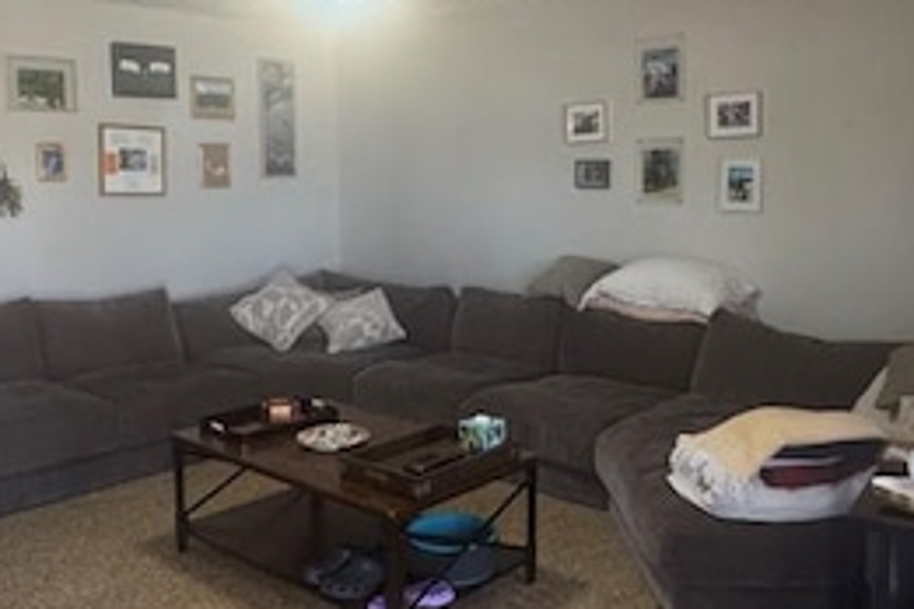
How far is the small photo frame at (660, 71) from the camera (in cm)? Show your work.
Endpoints: (660, 40), (660, 101)
Real size ≈ 31.0 cm
Size in pixels = 101 - 40 = 61 px
Focal length ≈ 920 px
Depth = focal length · real size / size in pixels = 920 · 31.0 / 61 = 467.5 cm
